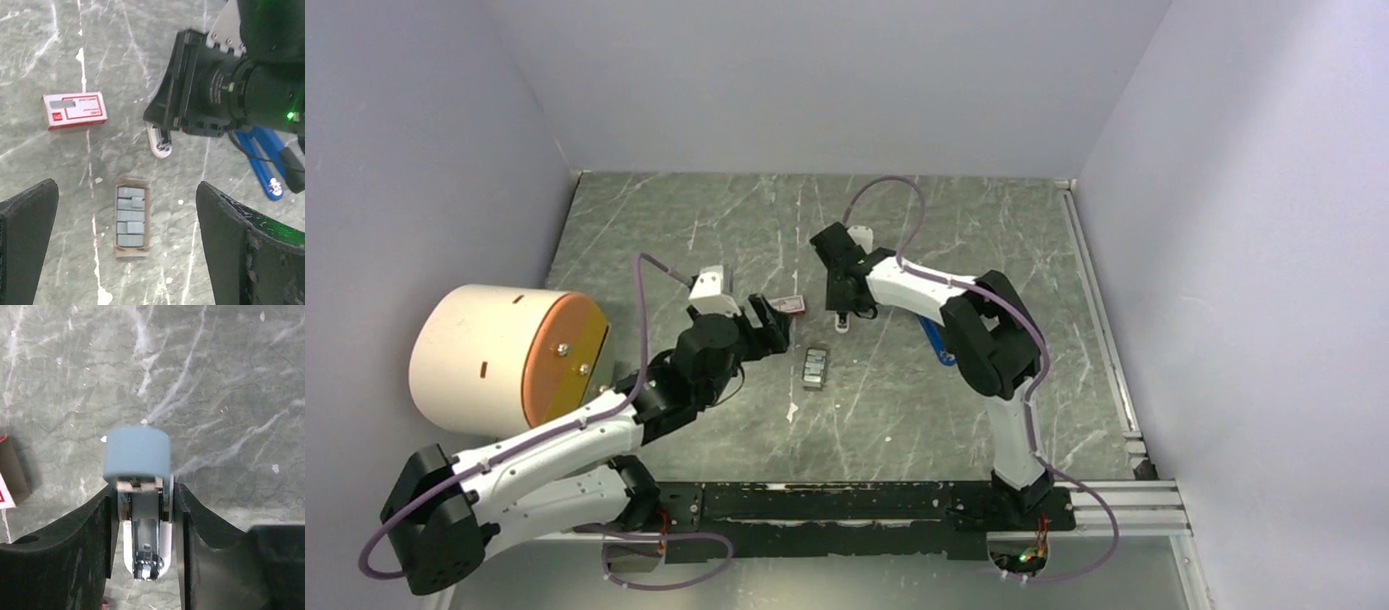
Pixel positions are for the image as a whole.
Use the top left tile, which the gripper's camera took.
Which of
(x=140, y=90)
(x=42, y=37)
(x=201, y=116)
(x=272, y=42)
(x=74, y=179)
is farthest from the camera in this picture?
(x=140, y=90)

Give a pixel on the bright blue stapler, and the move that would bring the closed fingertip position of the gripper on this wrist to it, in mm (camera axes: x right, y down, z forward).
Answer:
(265, 162), offset (191, -3, 289)

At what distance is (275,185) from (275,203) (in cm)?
2.8

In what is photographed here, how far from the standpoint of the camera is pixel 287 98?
0.19 meters

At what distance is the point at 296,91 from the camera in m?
0.19

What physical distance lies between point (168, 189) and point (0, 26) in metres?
0.28

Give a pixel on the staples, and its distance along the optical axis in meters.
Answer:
[131,216], 0.311 meters

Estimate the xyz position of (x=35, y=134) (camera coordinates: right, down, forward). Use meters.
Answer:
(-0.128, -0.020, 0.294)

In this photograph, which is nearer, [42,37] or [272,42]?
[272,42]

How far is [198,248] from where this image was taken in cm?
35.0

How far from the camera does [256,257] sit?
0.254ft

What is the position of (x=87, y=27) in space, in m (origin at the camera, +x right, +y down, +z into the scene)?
(-0.089, -0.171, 0.370)

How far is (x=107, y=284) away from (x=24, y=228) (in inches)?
8.31

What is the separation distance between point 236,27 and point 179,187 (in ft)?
0.65

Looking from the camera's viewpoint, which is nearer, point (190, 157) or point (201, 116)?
point (201, 116)

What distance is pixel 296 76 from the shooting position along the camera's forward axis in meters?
0.19

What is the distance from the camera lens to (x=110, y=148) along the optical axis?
33.3 cm

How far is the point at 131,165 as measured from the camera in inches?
13.34

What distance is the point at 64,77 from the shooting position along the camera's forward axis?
33.1 cm
